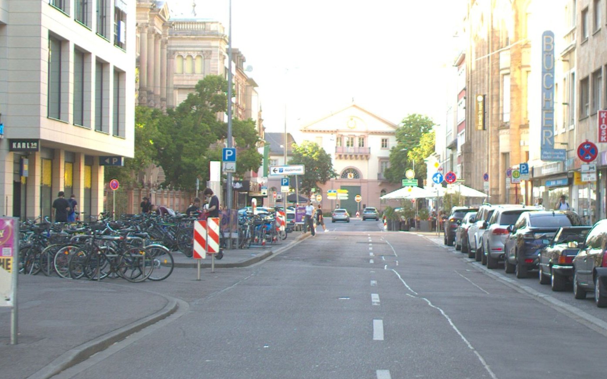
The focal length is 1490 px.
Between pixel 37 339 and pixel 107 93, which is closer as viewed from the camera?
pixel 37 339

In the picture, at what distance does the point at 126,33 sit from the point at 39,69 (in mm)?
15314

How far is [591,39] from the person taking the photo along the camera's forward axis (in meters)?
64.8

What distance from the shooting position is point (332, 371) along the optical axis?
14.6 meters

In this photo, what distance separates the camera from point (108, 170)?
7642cm

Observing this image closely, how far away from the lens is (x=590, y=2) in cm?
6643

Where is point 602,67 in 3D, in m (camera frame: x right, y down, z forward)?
(12.35, -5.00, 61.46)

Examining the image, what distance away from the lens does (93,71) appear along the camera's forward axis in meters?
67.1

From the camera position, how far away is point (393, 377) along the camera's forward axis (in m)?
14.3

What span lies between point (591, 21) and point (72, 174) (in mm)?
23926

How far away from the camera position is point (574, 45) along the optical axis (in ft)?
236

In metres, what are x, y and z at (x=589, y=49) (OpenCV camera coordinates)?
(12.68, -6.18, 65.91)

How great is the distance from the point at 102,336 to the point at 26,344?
264 cm

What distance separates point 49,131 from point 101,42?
992 centimetres

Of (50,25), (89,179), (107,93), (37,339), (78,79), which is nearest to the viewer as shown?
(37,339)

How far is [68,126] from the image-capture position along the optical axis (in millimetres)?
59324

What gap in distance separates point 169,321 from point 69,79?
4332cm

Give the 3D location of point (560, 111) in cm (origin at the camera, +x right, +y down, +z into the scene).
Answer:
(1177, -353, 6811)

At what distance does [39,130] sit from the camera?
56853mm

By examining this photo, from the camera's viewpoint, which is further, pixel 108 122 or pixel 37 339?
pixel 108 122

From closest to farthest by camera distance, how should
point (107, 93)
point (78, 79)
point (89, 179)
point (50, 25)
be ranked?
1. point (50, 25)
2. point (78, 79)
3. point (107, 93)
4. point (89, 179)

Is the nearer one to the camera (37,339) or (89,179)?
(37,339)

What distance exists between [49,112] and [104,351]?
42202 mm
